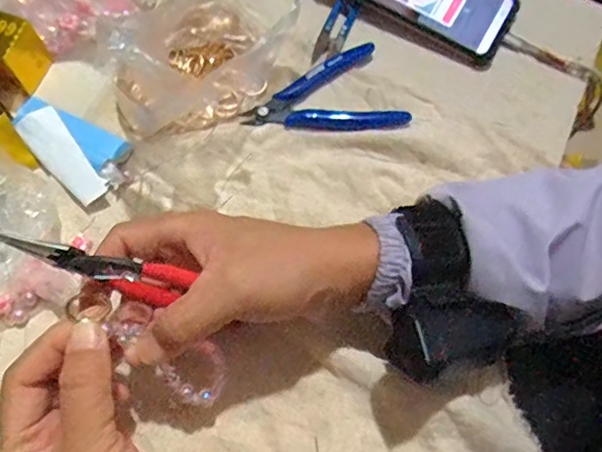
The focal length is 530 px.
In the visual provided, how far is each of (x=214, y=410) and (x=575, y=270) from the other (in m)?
0.223

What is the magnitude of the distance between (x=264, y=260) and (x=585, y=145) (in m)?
0.932

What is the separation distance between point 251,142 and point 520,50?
233mm

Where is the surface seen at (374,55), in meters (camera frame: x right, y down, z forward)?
(0.059, -0.137, 0.426)

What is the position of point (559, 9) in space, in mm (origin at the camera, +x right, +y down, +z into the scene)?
(278, -233, 576)

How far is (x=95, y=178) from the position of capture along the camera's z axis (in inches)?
14.21

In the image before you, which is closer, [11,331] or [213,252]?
[213,252]

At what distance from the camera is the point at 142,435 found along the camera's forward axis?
1.026ft

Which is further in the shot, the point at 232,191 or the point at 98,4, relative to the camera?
the point at 98,4

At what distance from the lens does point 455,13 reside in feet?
1.403

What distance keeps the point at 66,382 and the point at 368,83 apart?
0.296 meters

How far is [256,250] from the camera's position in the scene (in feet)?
0.875

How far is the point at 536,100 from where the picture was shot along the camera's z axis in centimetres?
41.8

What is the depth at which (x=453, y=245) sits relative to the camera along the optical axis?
0.947ft

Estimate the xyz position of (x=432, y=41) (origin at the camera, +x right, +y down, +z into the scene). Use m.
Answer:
(0.105, -0.148, 0.428)

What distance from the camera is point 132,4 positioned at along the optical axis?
0.427 metres

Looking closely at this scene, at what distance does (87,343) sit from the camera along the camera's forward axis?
0.819ft

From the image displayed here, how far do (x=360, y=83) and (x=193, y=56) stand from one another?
5.10 inches

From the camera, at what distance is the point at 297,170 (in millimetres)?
382

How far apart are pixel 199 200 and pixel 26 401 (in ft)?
0.543

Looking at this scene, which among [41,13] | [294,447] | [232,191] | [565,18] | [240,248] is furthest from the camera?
[565,18]

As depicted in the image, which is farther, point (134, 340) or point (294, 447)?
point (294, 447)

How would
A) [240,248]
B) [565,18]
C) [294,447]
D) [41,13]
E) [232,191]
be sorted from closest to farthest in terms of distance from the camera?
[240,248] → [294,447] → [232,191] → [41,13] → [565,18]
